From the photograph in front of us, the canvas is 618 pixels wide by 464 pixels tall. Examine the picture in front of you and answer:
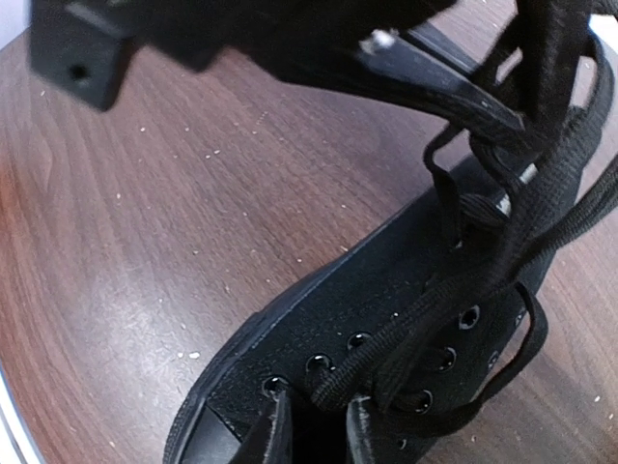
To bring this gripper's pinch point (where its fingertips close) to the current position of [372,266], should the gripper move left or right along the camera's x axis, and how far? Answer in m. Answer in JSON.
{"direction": "right", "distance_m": 0.019}

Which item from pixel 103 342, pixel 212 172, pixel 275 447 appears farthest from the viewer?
pixel 212 172

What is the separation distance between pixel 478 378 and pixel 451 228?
0.188ft

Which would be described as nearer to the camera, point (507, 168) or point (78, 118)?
point (507, 168)

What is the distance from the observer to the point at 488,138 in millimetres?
76

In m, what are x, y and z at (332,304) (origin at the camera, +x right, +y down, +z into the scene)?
(0.006, 0.026, 0.111)

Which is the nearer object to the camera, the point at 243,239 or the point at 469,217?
the point at 469,217

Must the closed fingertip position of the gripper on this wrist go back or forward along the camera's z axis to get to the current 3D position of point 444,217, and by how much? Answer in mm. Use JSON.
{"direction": "forward", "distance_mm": 24}

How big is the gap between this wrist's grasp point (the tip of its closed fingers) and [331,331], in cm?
2.6

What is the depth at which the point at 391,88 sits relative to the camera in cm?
6.1

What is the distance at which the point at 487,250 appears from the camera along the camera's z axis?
11.0 cm

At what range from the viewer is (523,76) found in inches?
2.43

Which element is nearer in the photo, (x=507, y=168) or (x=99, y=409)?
(x=507, y=168)

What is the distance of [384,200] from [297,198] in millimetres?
46

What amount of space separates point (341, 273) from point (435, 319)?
37mm

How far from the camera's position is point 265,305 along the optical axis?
0.150 meters

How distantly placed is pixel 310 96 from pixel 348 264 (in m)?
0.127

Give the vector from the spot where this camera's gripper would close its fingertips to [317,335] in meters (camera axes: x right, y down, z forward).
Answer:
(-0.001, -0.019, 0.014)

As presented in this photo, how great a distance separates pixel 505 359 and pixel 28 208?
0.307 metres

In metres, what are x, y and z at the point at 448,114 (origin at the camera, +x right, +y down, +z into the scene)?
(0.032, -0.027, 0.069)

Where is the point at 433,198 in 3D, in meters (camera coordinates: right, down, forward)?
(0.047, -0.012, 0.124)

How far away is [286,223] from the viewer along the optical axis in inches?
6.50

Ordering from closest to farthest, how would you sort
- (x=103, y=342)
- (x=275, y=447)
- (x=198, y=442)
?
1. (x=275, y=447)
2. (x=198, y=442)
3. (x=103, y=342)

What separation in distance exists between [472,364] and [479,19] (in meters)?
0.313

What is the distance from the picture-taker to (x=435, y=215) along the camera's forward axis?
121mm

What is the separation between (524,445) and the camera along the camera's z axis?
4.82 inches

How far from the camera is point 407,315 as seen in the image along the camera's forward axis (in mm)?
102
